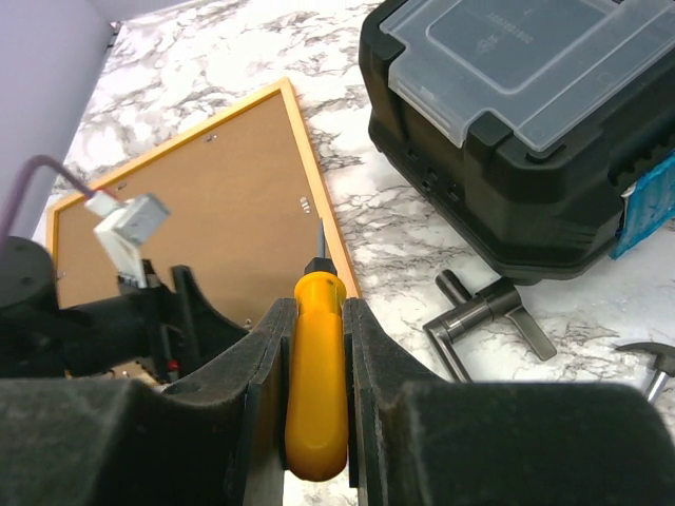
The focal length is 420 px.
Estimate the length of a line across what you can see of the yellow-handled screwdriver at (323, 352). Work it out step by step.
True size ~ 1.4 cm
Edge pixels: (291, 352), (344, 352)
Apparent size = 344 - 291 = 53 px
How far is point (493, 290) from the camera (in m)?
0.365
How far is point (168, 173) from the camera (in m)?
0.586
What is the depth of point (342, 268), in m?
0.437
